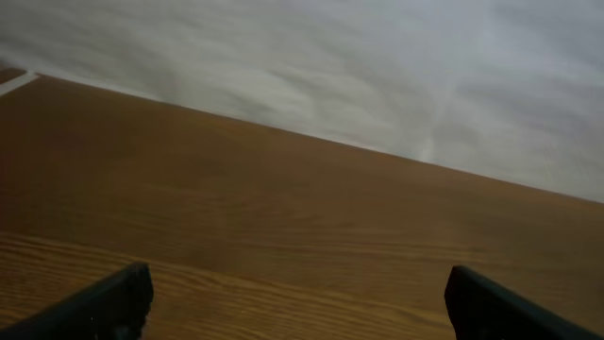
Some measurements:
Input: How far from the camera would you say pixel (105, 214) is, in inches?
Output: 13.4
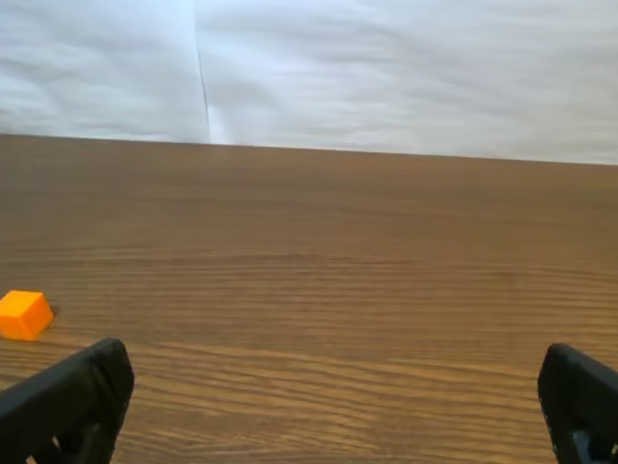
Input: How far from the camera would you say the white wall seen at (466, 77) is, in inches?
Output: 21.8
